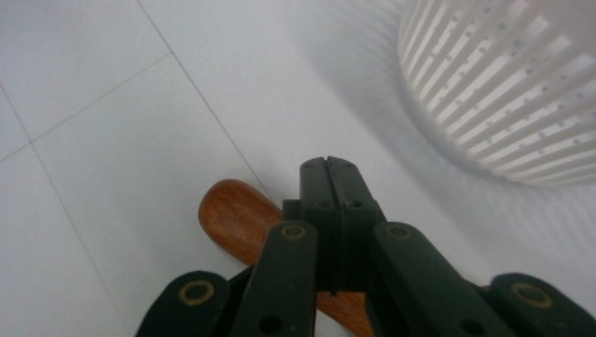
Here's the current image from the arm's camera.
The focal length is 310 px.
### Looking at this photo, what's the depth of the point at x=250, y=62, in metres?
0.171 m

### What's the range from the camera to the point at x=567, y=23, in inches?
2.8 in

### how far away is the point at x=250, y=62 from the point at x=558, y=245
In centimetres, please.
17.8 cm

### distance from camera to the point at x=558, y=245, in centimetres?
14.1 cm

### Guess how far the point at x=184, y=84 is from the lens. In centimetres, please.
17.0 cm

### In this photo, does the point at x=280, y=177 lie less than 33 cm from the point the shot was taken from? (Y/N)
Y

